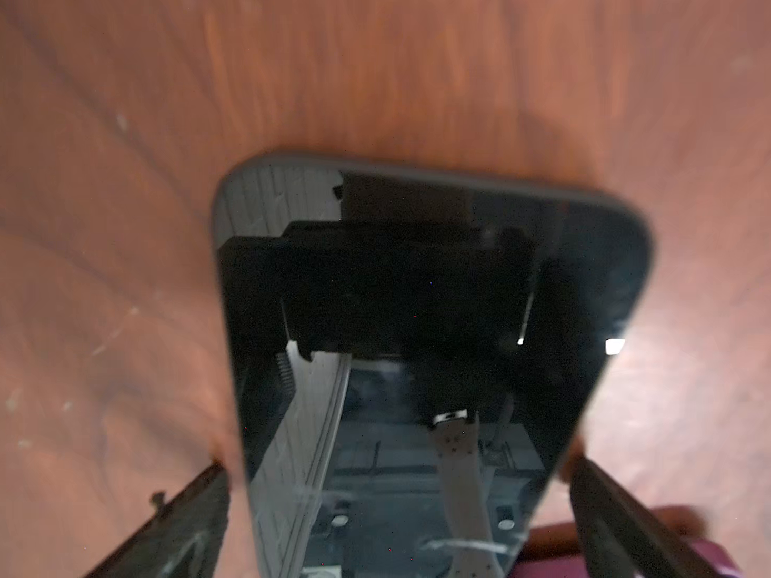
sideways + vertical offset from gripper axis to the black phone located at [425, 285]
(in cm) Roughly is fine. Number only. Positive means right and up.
0, 5

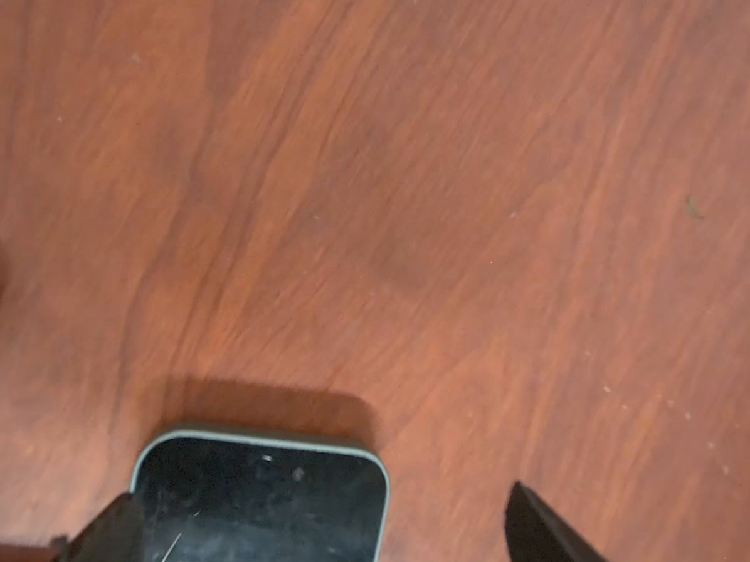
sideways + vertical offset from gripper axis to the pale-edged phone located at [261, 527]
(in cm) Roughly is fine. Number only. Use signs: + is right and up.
-2, -3

